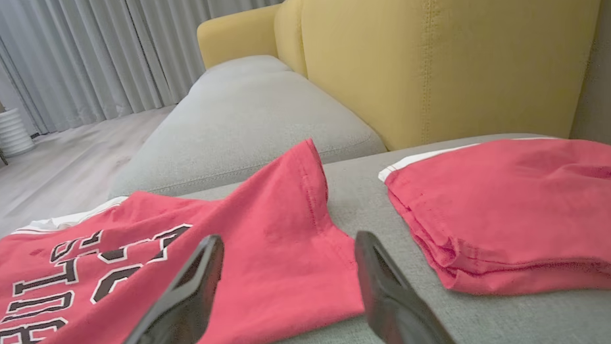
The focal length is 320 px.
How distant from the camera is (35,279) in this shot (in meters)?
0.264

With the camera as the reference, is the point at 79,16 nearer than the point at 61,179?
No

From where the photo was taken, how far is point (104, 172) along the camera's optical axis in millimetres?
1831

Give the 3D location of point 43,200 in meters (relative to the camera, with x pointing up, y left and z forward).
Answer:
(-0.141, 1.377, 1.599)

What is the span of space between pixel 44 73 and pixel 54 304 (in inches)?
158.56

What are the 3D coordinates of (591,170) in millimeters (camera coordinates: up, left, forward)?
(1, -214, 253)

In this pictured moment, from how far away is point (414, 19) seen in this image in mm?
549

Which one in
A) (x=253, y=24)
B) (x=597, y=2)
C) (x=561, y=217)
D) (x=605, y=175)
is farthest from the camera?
(x=253, y=24)

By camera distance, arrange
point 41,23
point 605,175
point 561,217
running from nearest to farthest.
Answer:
point 561,217 → point 605,175 → point 41,23

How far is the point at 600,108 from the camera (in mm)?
570

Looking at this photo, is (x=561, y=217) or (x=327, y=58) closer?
(x=561, y=217)

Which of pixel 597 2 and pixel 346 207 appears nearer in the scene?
pixel 346 207

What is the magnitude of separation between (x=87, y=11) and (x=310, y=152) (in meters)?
3.837

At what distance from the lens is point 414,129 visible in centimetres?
60.8

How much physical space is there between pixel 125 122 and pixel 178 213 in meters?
3.320

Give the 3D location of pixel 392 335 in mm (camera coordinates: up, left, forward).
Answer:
(-40, -22, 77)

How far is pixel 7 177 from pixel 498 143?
2.920 m

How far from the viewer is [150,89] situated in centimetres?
350.8

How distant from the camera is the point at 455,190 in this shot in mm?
267

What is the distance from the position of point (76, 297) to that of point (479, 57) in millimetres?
605

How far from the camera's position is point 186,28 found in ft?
11.103

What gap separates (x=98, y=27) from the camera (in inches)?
126.78

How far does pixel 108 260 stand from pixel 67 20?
12.716 ft
